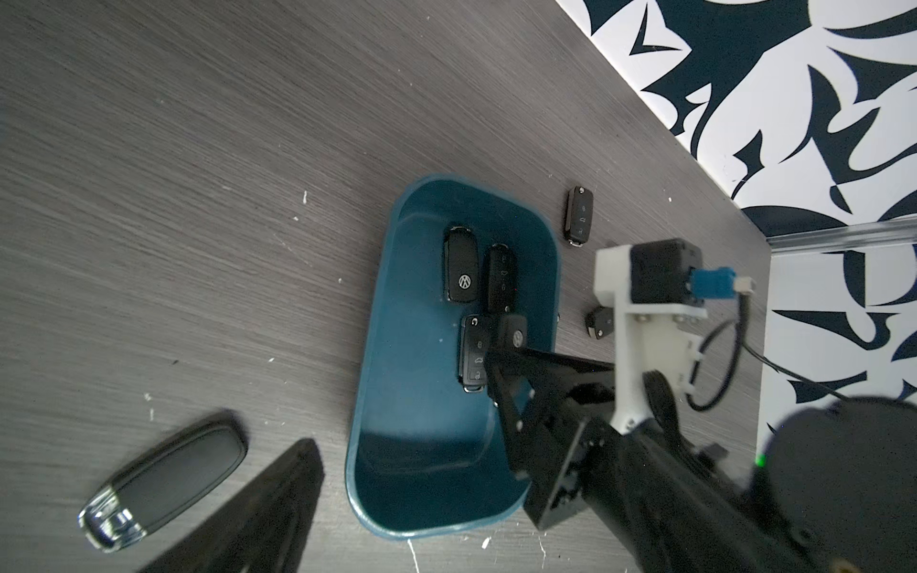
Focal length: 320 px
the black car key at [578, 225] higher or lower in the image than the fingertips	higher
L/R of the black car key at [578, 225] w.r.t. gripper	right
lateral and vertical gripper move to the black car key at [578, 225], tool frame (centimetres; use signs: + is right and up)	[13.8, -3.7]
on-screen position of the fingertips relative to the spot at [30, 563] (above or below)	above
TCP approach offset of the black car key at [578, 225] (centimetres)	31.4
